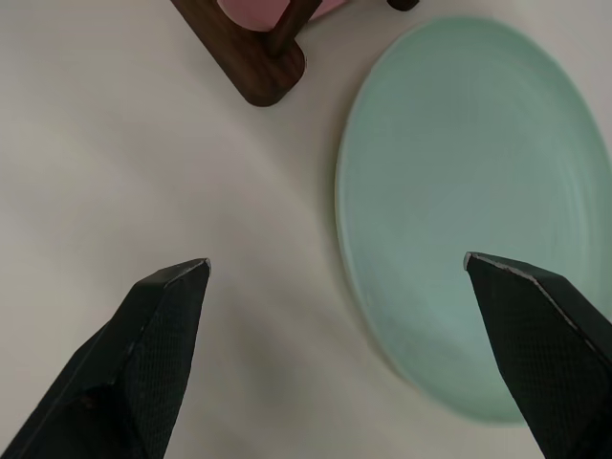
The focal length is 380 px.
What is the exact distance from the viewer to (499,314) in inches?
3.34

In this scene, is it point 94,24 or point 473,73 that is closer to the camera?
point 94,24

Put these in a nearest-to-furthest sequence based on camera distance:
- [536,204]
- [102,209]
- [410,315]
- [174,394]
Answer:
[174,394] < [102,209] < [410,315] < [536,204]

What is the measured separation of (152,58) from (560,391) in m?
0.156

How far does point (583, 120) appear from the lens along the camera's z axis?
0.229 m

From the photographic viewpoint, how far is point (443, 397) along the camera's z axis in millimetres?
169

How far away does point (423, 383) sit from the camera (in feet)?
0.548

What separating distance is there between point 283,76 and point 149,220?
3.05 inches

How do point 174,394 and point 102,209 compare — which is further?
point 102,209

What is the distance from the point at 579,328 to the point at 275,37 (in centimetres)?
13.5

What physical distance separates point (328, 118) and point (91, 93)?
0.304 ft

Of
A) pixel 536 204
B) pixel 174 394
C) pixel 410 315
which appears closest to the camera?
pixel 174 394

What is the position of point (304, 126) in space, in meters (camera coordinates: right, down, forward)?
(0.001, -0.045, 0.162)

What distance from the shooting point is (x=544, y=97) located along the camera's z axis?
0.223 m

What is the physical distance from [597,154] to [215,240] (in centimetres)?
23.6

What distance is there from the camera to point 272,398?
0.472ft

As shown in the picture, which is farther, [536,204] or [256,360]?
[536,204]

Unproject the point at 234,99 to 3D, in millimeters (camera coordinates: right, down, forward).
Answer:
(-27, -53, 152)

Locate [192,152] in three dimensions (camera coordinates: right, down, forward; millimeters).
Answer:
(-42, -30, 144)

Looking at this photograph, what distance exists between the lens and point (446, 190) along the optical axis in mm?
189

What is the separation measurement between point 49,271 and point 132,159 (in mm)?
46

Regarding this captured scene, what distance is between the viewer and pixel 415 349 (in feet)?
0.552

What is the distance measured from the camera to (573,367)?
6.4 cm
